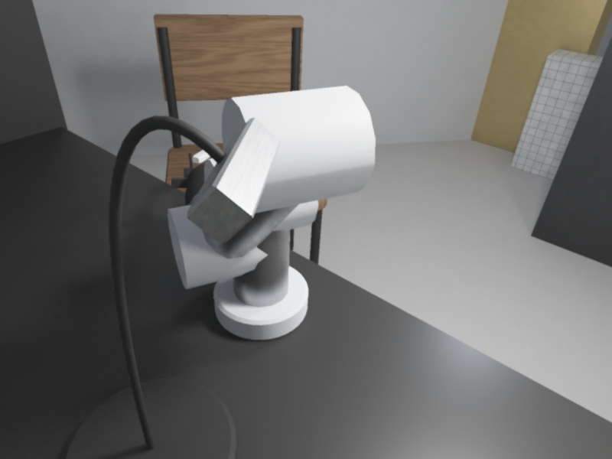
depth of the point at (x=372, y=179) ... 2.30 metres
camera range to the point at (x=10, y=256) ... 0.69 metres
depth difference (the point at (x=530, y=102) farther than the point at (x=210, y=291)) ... 1.83 metres
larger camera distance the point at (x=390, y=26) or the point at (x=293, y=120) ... the point at (x=390, y=26)
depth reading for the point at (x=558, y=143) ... 2.29 metres
